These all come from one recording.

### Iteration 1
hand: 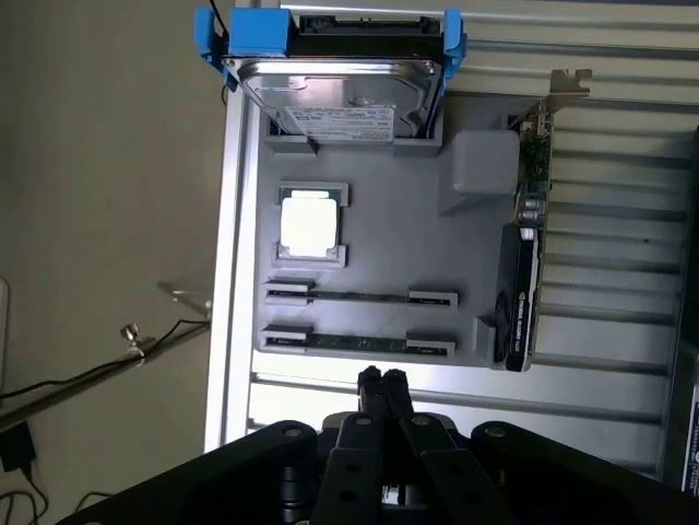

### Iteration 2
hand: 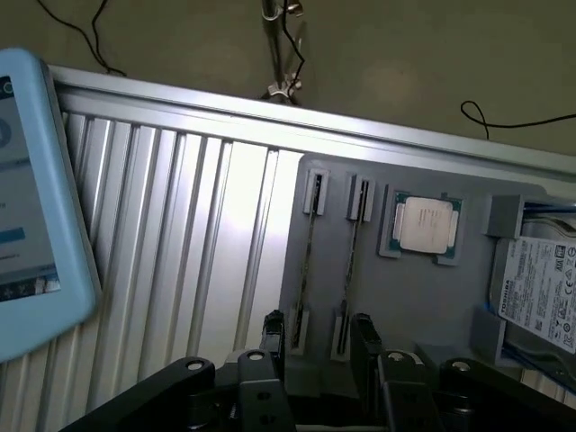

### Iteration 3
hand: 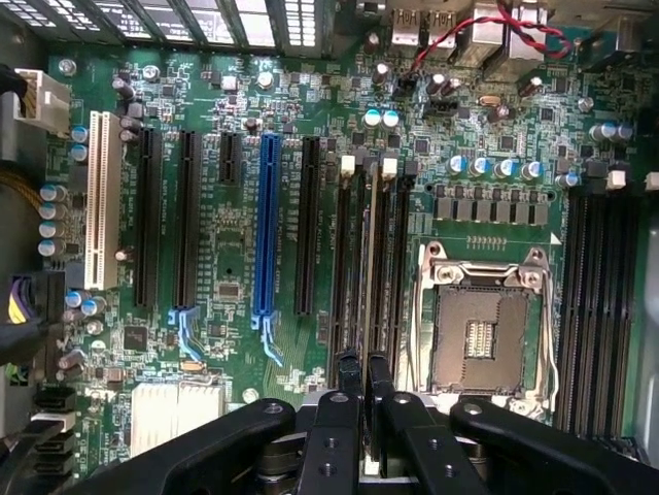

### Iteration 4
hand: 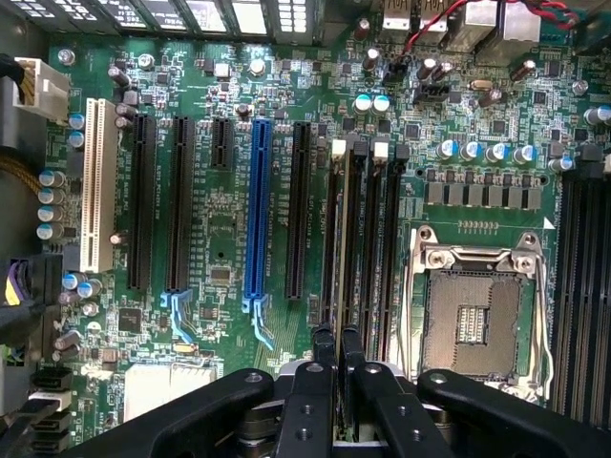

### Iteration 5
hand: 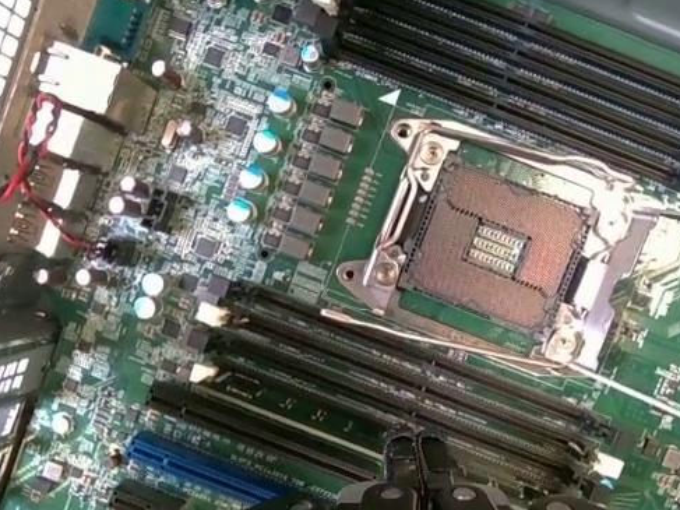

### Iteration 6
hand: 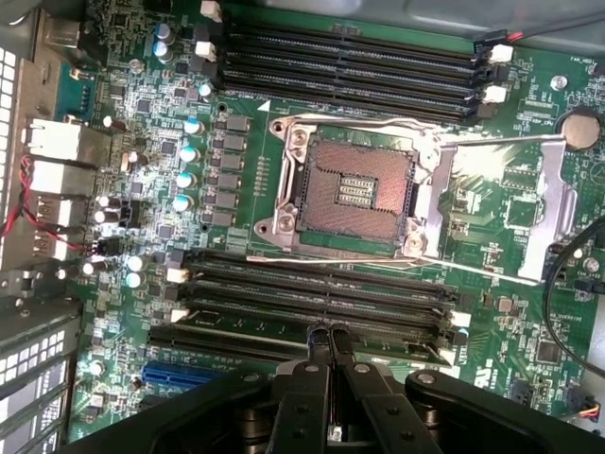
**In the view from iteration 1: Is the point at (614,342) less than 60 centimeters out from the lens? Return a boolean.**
true

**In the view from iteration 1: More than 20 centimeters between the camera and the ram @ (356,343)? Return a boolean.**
true

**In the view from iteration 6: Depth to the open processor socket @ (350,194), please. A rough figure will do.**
20 centimeters

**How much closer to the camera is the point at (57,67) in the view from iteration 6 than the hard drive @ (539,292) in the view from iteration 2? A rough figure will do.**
4 centimeters

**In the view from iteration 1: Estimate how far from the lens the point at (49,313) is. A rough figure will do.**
129 centimeters

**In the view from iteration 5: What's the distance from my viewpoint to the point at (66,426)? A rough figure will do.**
21 centimeters

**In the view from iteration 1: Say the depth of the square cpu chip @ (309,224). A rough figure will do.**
33 centimeters

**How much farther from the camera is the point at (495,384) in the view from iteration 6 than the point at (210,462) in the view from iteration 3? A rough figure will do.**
12 centimeters

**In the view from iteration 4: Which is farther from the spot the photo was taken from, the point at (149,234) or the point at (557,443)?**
the point at (149,234)

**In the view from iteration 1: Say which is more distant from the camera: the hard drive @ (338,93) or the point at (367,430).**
the hard drive @ (338,93)

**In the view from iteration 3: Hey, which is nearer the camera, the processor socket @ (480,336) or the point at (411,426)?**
the point at (411,426)

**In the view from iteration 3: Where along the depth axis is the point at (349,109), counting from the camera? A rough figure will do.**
21 centimeters

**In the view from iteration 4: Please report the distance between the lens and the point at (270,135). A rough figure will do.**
19 centimeters

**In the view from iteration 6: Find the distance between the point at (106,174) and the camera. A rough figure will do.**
20 centimeters

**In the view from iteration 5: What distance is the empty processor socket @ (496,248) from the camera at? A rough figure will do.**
20 centimeters

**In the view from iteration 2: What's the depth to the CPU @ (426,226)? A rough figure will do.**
28 centimeters

